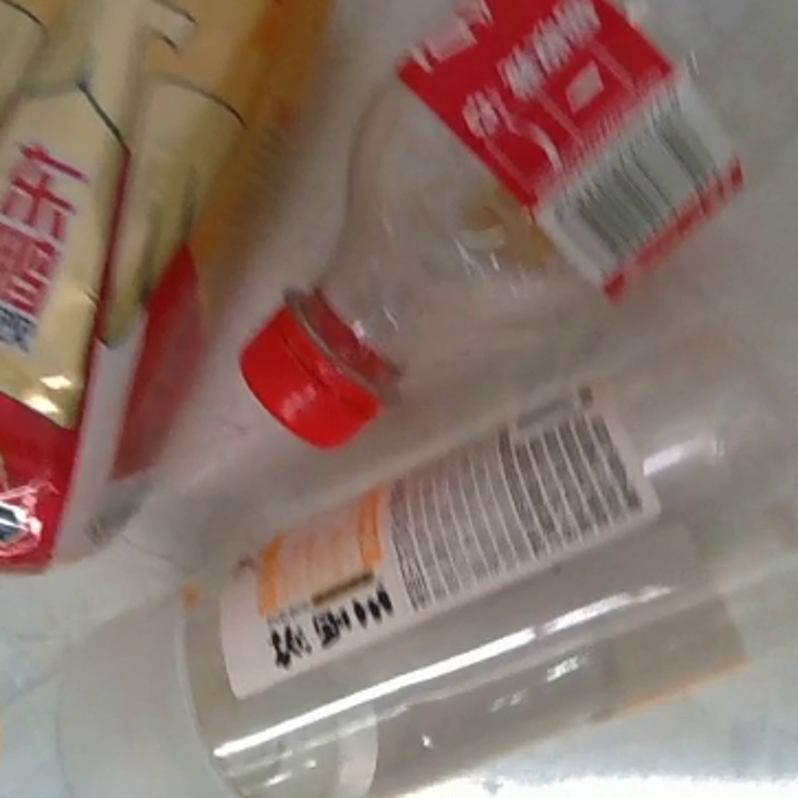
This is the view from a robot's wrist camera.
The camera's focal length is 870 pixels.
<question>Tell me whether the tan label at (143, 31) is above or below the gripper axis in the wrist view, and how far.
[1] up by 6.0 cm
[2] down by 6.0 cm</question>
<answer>[1] up by 6.0 cm</answer>
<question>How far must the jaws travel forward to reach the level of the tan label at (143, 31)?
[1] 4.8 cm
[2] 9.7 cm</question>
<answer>[2] 9.7 cm</answer>
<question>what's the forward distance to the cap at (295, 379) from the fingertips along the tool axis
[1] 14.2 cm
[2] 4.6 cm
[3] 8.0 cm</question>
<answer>[3] 8.0 cm</answer>
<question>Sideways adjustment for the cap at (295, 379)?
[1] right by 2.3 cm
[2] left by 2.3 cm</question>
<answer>[2] left by 2.3 cm</answer>
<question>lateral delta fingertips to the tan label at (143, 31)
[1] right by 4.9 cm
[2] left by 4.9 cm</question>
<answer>[2] left by 4.9 cm</answer>
